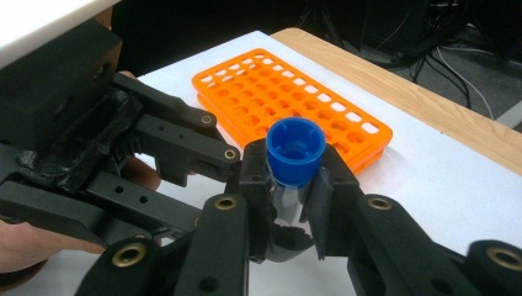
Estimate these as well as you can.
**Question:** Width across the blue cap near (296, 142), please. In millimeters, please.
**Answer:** 17 mm

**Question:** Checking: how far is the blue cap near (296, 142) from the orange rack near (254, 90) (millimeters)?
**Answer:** 254 mm

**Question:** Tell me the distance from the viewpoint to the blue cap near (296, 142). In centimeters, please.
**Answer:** 9.3 cm

